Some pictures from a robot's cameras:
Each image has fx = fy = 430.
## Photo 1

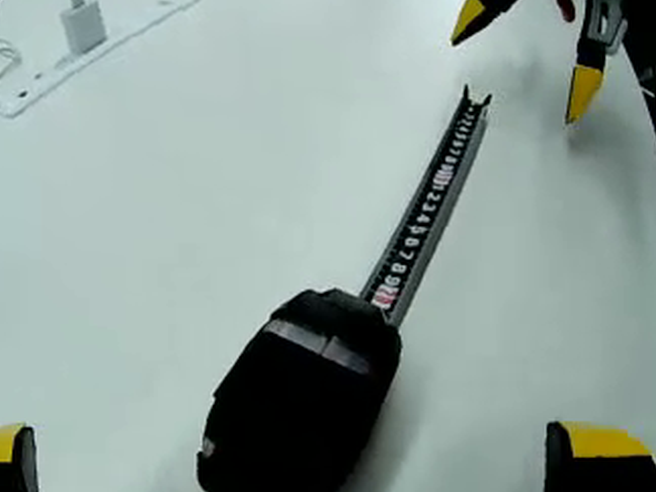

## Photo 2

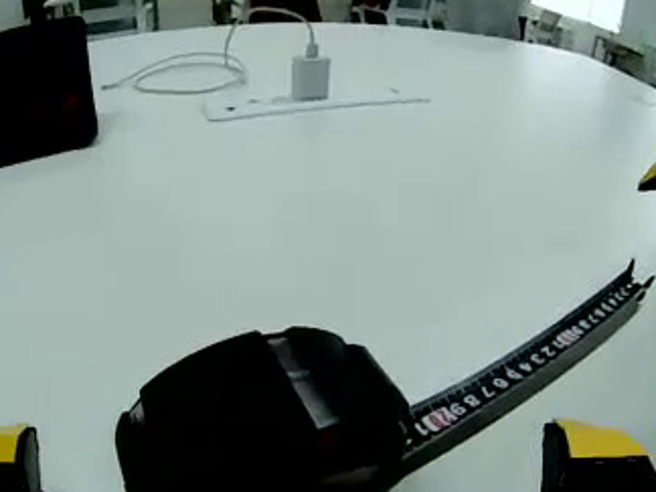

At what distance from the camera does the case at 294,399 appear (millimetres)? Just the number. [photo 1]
111
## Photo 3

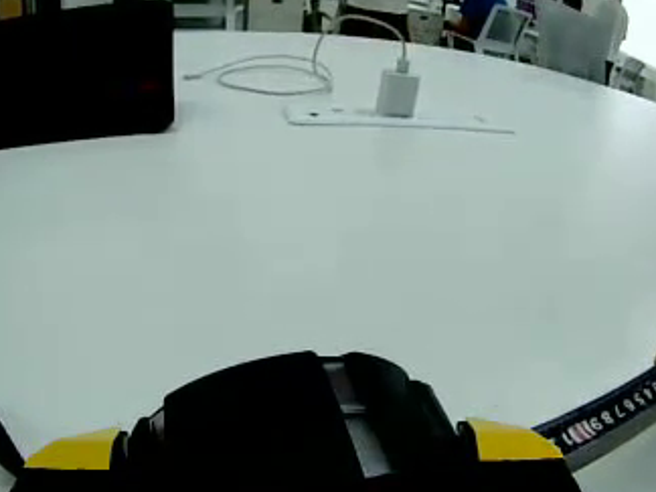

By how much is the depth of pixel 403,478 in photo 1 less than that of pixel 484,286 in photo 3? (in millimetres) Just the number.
80
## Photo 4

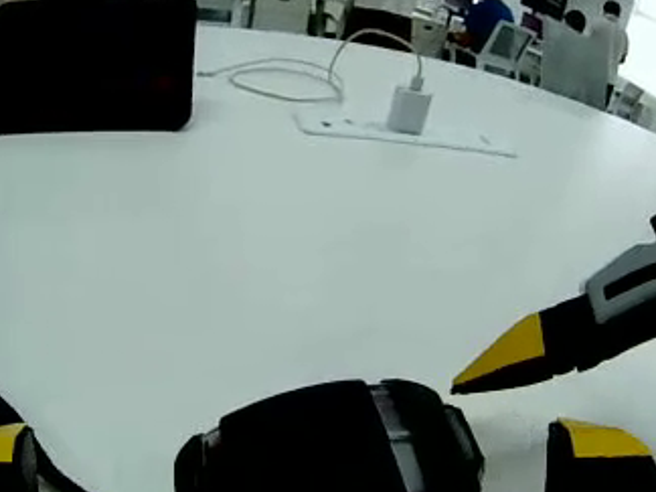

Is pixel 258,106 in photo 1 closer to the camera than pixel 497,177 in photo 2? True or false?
true
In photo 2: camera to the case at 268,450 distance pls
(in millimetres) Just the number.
85
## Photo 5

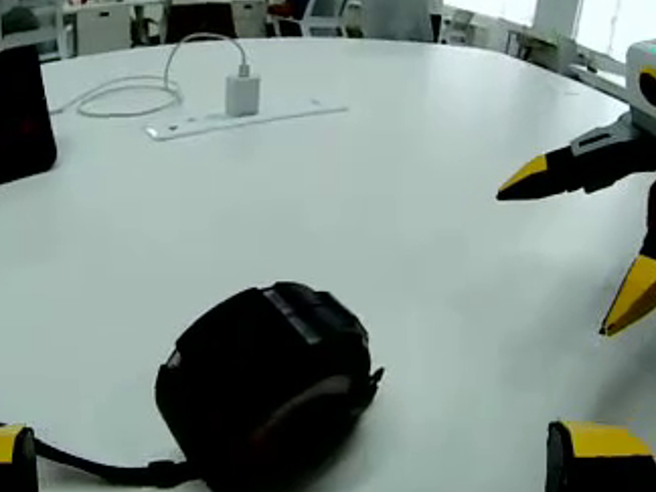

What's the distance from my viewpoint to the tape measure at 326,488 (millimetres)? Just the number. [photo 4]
81
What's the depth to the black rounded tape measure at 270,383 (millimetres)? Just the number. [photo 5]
134
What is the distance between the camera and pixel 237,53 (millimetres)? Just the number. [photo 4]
668
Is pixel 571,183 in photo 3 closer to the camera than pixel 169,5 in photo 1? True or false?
true
